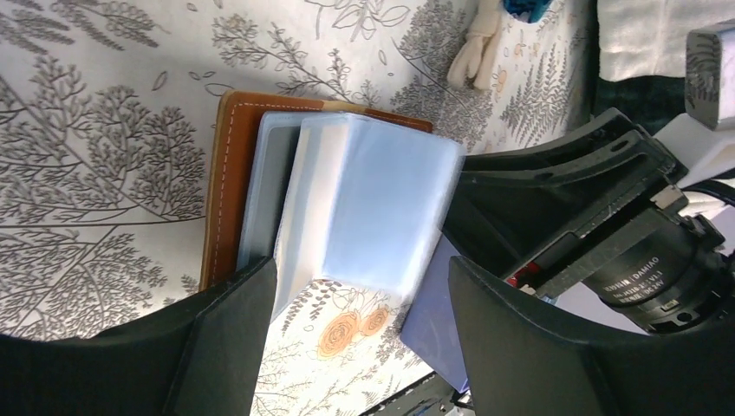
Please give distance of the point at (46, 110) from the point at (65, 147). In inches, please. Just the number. 0.5
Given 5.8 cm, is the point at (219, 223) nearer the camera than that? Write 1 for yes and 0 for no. 0
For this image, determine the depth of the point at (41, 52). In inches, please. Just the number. 4.0
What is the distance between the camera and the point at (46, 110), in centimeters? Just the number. 10.7
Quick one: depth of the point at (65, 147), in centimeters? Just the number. 11.4
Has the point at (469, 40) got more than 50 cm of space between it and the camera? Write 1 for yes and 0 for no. 0
